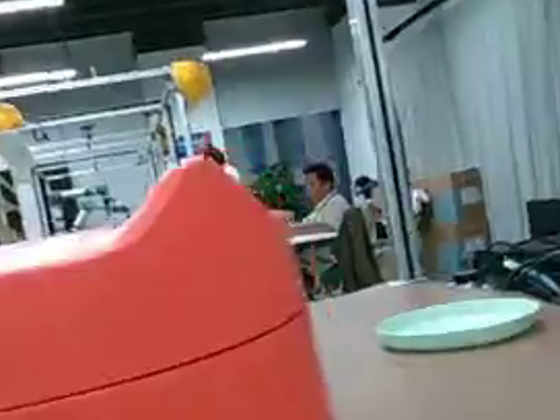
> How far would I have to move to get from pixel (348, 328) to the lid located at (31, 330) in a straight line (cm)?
It comes to 93.6 centimeters.
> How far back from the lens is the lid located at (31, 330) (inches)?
Estimated at 6.7 inches.
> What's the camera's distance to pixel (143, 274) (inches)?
It's about 7.2 inches away.
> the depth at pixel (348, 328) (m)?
1.085 meters, roughly.
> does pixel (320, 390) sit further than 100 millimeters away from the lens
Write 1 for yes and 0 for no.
1
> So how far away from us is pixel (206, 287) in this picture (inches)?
Its depth is about 7.6 inches.
